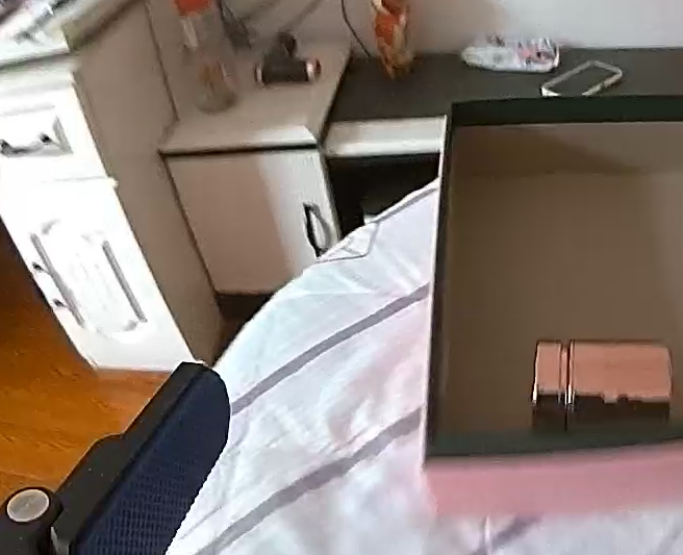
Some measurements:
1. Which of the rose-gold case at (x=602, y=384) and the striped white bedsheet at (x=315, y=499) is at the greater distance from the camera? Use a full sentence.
Seen from the camera, of the rose-gold case at (x=602, y=384) and the striped white bedsheet at (x=315, y=499) the further one is the striped white bedsheet.
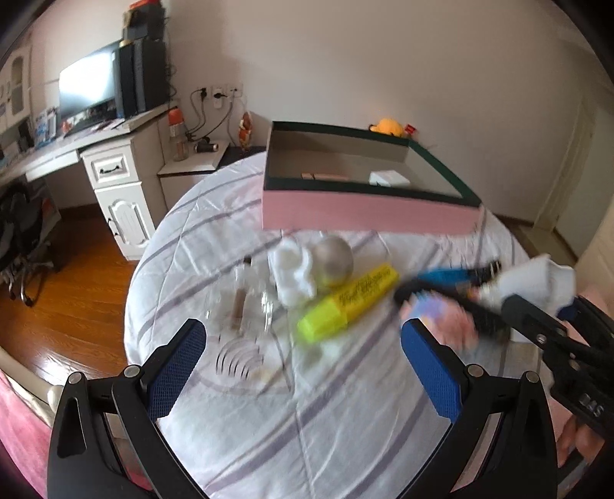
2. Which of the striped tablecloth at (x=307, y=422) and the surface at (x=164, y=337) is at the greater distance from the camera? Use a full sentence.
Seen from the camera, of the striped tablecloth at (x=307, y=422) and the surface at (x=164, y=337) the further one is the surface at (x=164, y=337).
